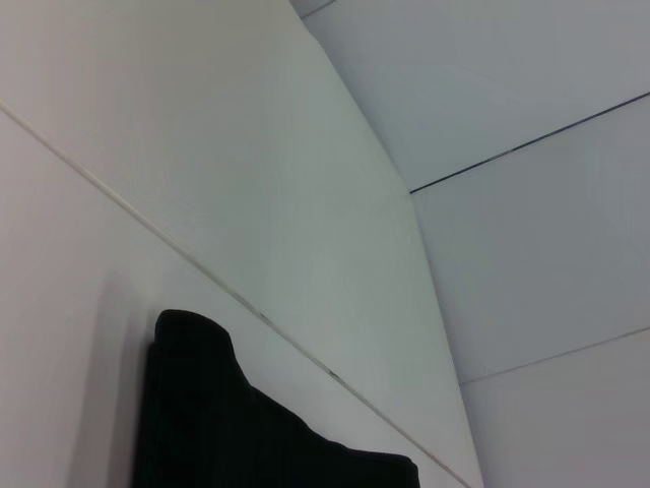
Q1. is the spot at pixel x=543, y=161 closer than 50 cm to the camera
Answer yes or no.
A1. no

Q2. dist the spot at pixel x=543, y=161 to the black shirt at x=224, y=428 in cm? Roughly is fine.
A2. 93

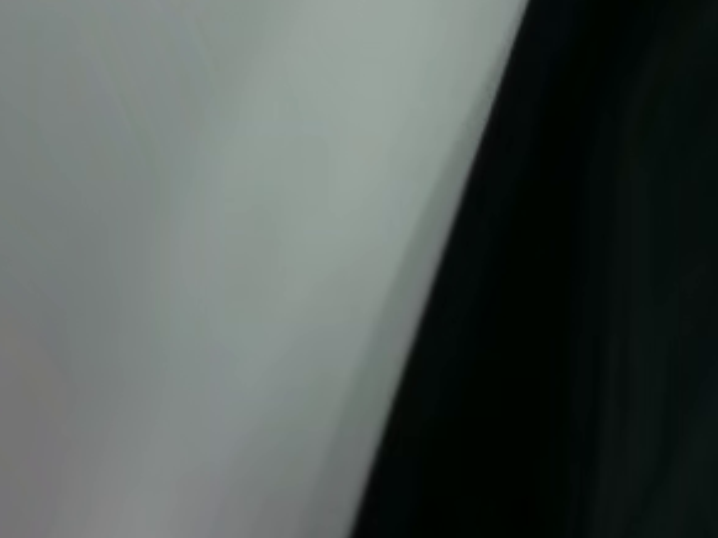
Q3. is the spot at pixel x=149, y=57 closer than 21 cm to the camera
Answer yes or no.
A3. yes

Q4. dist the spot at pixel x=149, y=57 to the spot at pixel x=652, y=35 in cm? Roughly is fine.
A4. 14

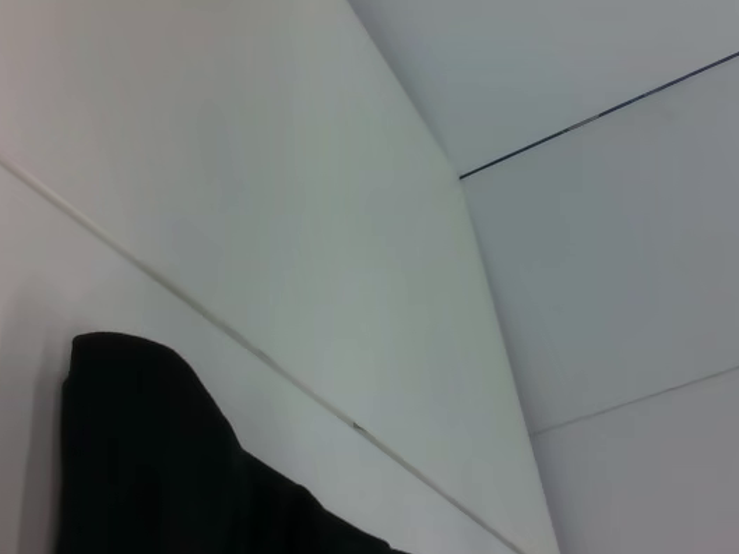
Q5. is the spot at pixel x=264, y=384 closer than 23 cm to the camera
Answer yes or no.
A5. no

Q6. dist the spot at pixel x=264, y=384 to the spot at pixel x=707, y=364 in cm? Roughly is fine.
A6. 68

